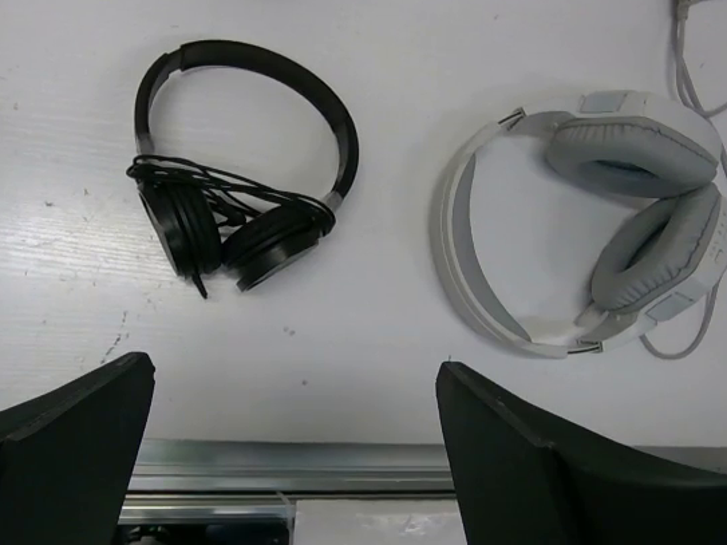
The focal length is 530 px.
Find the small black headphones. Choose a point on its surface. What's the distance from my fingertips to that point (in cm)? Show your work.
Where the fingertips would meet: pixel (291, 367), depth: about 14.9 cm
Small black headphones: pixel (189, 200), depth: about 31.7 cm
Forward = object depth - fingertip depth = 31.7 - 14.9 = 16.8 cm
Right of the fingertips: about -6.9 cm
Down from the fingertips: about -8.2 cm
Total distance = sqrt(forward^2 + right^2 + down^2) = sqrt(16.8^2 + (-6.9)^2 + (-8.2)^2) = 19.9 cm
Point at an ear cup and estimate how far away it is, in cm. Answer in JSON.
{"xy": [656, 249], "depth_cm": 36.8}
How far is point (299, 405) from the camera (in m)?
0.398
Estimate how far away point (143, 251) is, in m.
0.374
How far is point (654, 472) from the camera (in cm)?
7.1
